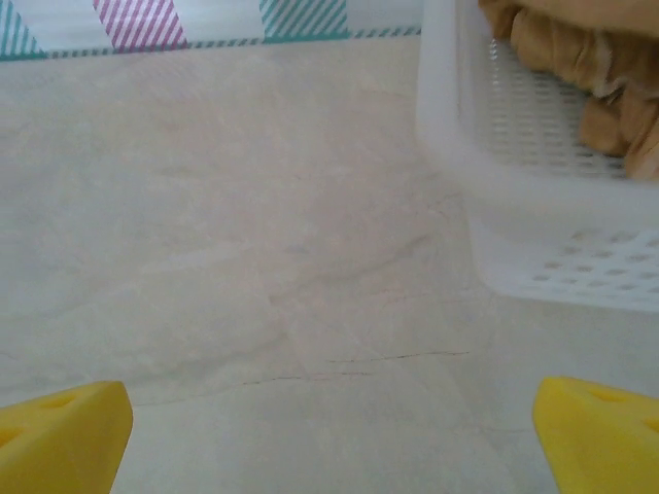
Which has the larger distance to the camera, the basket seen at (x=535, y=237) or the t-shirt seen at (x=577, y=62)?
The t-shirt.
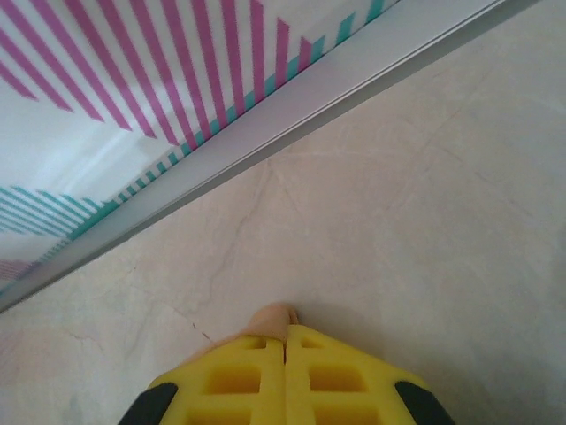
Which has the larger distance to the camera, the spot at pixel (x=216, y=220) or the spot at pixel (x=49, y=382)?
The spot at pixel (x=49, y=382).
